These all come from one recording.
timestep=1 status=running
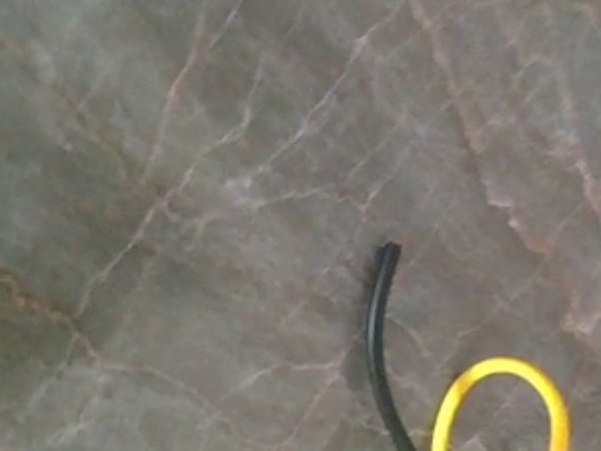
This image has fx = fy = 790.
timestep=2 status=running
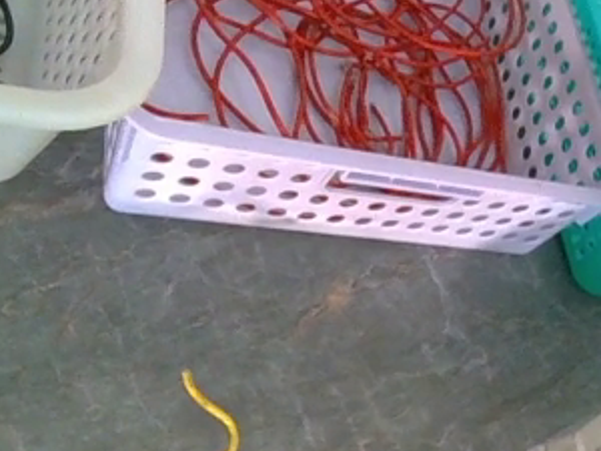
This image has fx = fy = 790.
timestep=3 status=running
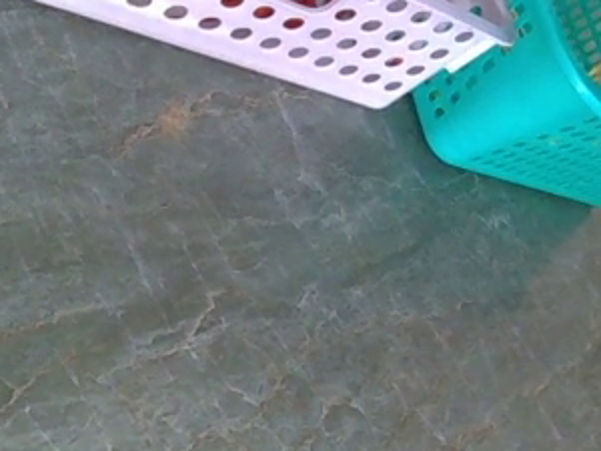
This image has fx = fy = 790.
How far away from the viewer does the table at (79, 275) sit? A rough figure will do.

approx. 25 centimetres

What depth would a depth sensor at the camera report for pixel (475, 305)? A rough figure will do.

approx. 39 centimetres

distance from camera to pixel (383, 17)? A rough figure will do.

approx. 32 centimetres

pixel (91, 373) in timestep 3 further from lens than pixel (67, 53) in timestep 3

no

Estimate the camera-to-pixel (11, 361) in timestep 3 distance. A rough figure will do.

approx. 23 centimetres

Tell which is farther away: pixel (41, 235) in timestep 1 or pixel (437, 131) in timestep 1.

pixel (437, 131) in timestep 1

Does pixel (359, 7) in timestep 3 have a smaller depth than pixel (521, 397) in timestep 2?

yes

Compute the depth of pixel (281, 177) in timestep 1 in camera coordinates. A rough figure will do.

approx. 13 centimetres

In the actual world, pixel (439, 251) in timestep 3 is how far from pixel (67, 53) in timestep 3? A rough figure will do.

approx. 19 centimetres

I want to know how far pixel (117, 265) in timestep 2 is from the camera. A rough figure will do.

approx. 35 centimetres

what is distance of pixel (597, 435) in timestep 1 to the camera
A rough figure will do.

approx. 19 centimetres

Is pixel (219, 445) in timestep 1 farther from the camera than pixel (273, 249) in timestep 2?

no

